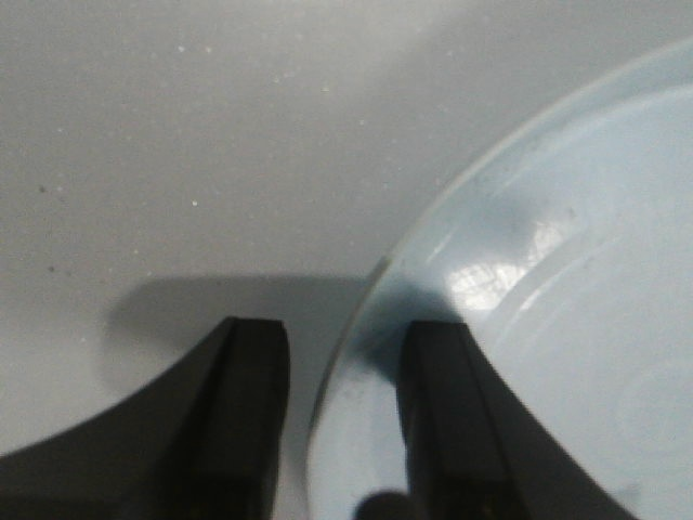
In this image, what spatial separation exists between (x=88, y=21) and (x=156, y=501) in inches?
3.27

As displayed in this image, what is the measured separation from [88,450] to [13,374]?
0.070 m

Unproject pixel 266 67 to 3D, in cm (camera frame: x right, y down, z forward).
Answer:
(-1.6, -3.3, 10.4)

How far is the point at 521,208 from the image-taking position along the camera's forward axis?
11.2 cm

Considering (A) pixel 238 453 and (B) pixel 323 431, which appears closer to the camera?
(A) pixel 238 453

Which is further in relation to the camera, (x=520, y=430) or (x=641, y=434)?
(x=641, y=434)

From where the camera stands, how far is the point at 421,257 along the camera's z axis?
11.4 cm

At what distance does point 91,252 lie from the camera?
114 mm

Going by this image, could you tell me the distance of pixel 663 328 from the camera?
124 mm

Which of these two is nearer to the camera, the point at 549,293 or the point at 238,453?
the point at 238,453

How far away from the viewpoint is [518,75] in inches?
4.27

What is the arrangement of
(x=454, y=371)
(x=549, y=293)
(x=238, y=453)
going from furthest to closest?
(x=549, y=293)
(x=454, y=371)
(x=238, y=453)

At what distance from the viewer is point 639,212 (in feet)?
0.375

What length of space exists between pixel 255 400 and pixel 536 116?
0.250 ft

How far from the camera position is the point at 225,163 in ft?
0.360

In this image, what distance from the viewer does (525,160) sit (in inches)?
4.29

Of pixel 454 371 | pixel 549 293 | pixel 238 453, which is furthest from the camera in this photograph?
pixel 549 293

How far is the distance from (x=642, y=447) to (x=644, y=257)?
0.054 meters

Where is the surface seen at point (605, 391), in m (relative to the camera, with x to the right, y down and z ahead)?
(0.062, 0.037, 0.129)

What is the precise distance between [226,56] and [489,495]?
0.087m

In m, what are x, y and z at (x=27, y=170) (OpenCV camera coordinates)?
(-0.064, -0.013, 0.107)

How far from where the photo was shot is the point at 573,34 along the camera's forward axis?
0.349ft

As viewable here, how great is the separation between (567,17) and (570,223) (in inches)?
1.63
